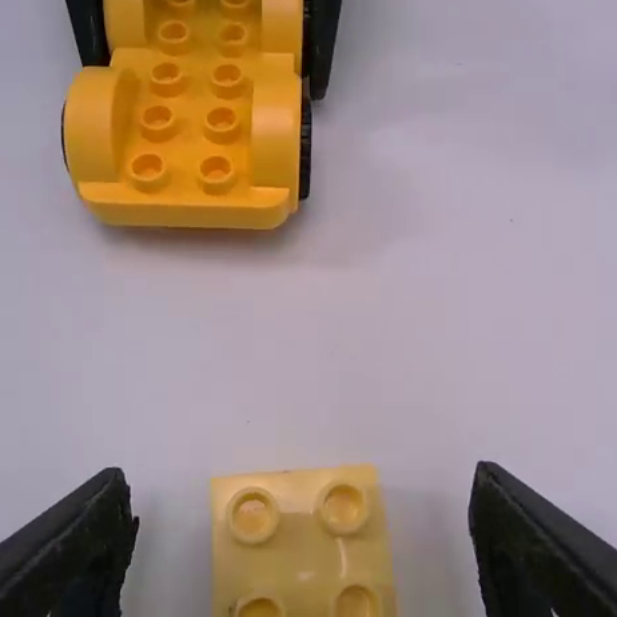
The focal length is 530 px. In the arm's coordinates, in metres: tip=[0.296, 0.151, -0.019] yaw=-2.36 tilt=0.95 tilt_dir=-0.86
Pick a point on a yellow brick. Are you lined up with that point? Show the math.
Yellow brick: pixel (303, 544)
Where the gripper would land if it went straight down: (300, 497)
Error right in the picture ≈ 0.001 m
Error up in the picture ≈ -0.008 m
Picture right, in the arm's axes = (cos(yaw), sin(yaw)) = (cos(-2.36), sin(-2.36)) = (-0.710, -0.704)
Picture up, in the arm's axes = (-sin(yaw), cos(yaw)) = (0.704, -0.710)
Move = error right × picture right + error up × picture up = 0.001 × (-0.710, -0.704) + (-0.008) × (0.704, -0.710) = (-0.006, 0.005) m
Target = tip + move = (0.296, 0.151) + (-0.006, 0.005) = (0.290, 0.156) m
Length of the move = √((-0.006)² + 0.005²) = 0.008 m
Lined up (within 0.02 m)? 0.008 < 0.02, so yes
